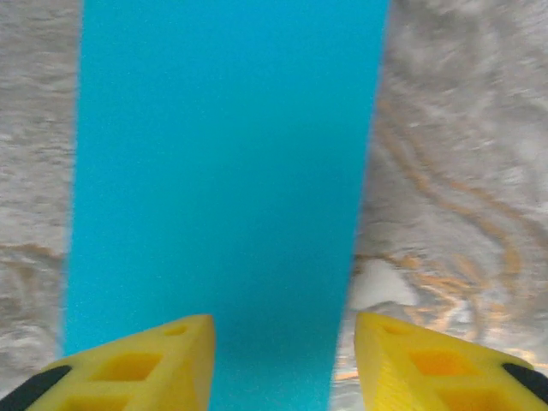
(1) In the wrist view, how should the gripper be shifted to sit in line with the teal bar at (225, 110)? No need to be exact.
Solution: 2 cm to the left and 5 cm up, then it's aligned.
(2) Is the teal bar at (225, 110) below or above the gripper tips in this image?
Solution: The teal bar at (225, 110) appears above the gripper tips in the image.
